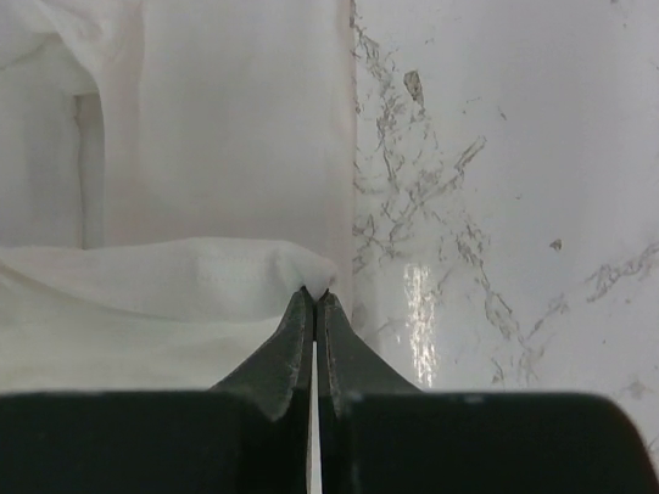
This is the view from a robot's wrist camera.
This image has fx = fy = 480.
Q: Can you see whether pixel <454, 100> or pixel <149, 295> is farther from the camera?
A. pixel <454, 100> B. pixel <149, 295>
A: A
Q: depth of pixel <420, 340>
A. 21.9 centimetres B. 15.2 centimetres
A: A
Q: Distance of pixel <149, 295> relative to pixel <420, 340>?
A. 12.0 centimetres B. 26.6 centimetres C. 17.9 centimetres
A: A
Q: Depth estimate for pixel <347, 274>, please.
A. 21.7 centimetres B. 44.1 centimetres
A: A
